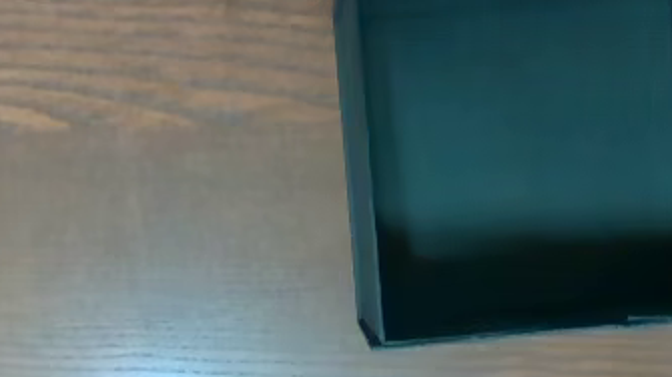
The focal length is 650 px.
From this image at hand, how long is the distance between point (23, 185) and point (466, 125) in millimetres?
260

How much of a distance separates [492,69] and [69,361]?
30.0 centimetres

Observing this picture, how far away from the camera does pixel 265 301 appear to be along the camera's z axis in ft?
1.230

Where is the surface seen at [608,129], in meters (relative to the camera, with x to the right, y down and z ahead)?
(0.159, -0.034, 0.388)

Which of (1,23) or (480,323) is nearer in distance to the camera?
(480,323)

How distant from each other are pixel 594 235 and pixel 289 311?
0.183 metres

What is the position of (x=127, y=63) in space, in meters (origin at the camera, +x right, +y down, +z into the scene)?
(-0.121, -0.072, 0.379)

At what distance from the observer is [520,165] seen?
1.263 feet

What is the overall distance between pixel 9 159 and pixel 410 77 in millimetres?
238

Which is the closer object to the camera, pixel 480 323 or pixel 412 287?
pixel 480 323

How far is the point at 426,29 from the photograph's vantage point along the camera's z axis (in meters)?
0.387

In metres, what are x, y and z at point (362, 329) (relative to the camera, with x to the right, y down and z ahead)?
(0.014, 0.076, 0.345)

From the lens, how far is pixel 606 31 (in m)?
0.392

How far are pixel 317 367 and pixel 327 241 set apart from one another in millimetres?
74

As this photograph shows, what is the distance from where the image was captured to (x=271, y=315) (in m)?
0.375

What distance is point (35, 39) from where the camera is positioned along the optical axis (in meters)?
0.378

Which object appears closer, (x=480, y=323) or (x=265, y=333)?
(x=480, y=323)

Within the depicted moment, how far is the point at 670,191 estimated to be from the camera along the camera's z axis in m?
0.388

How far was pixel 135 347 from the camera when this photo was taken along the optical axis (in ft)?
1.214

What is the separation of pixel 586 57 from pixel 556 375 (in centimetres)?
18.7

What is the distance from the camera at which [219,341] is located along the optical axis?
372 mm
